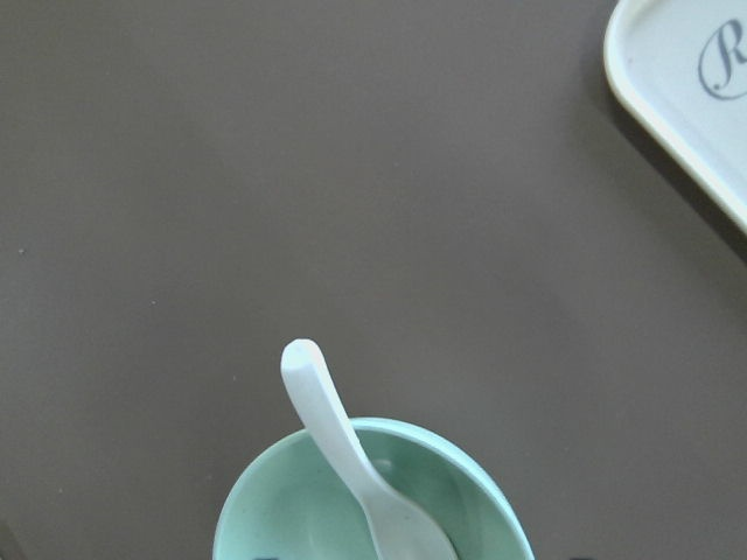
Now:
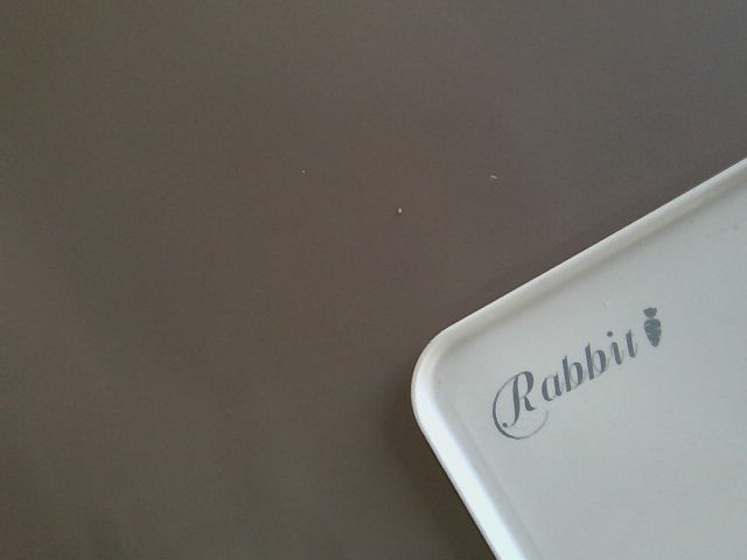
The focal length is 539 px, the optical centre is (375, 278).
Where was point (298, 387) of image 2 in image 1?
[466, 119]
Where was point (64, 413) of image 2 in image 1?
[220, 218]
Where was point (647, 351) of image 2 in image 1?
out of view
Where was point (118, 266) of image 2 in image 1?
[253, 51]
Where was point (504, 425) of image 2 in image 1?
[716, 87]
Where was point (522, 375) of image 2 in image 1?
[726, 25]
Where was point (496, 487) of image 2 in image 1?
[720, 159]
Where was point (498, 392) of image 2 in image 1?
[702, 53]
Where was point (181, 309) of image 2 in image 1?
[326, 75]
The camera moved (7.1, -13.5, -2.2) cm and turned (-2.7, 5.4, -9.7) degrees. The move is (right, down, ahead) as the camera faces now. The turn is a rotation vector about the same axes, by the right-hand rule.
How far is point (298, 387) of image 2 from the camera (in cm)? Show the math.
Match in image 1: (466, 119)
Lens distortion: small
With the camera's turn undone = (466, 119) rotated by (2.7, -5.4, 9.7) degrees = (443, 107)
Shift in y = 107 - 387 = -280 px
Pixels from centre = 107 - 278 = -171 px
Depth = (focal length * move down - pixels from centre * move ahead) / shift = (539 * (-13.5) - (-171) * (-2.2)) / (-280) = (-7276.5 - 376.2) / (-280) = -7652.7 / (-280) = 27.3 cm
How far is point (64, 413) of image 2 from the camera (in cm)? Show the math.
Match in image 1: (220, 218)
Lens distortion: small
With the camera's turn undone = (220, 218) rotated by (2.7, -5.4, 9.7) degrees = (177, 159)
Shift in y = 159 - 413 = -254 px
Pixels from centre = 159 - 278 = -119 px
Depth = (focal length * move down - pixels from centre * move ahead) / shift = (539 * (-13.5) - (-119) * (-2.2)) / (-254) = (-7276.5 - 261.8) / (-254) = -7538.3 / (-254) = 29.7 cm
